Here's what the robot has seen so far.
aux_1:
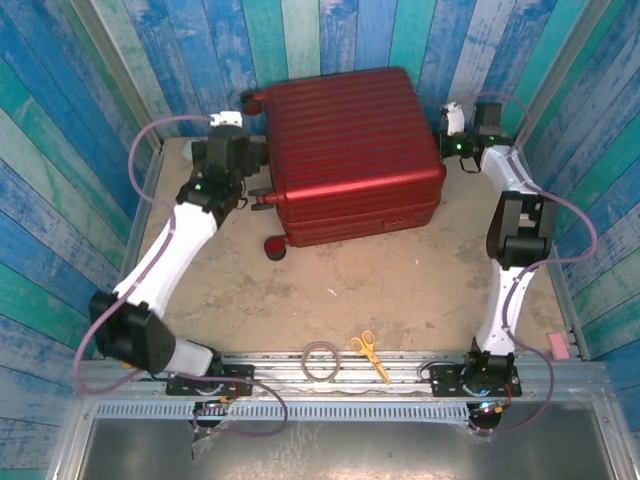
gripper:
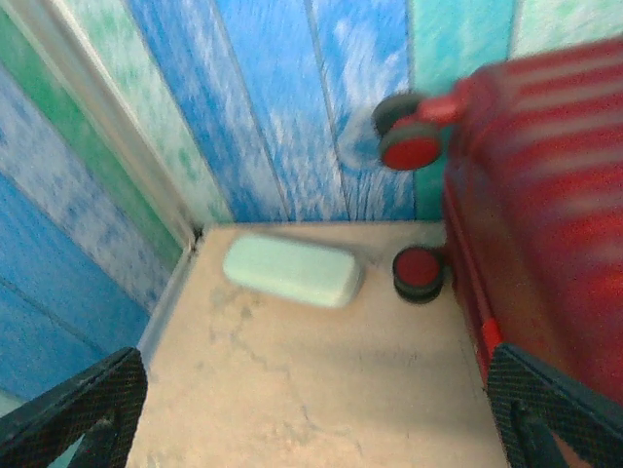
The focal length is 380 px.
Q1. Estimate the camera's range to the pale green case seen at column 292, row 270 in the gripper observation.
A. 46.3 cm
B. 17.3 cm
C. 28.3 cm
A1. A.

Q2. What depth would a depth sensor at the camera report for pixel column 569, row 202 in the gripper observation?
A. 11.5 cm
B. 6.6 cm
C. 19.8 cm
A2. C.

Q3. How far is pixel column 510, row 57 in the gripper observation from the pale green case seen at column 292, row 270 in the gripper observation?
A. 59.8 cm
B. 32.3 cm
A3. B.

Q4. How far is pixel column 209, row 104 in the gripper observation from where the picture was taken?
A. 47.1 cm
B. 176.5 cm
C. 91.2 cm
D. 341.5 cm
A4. A.

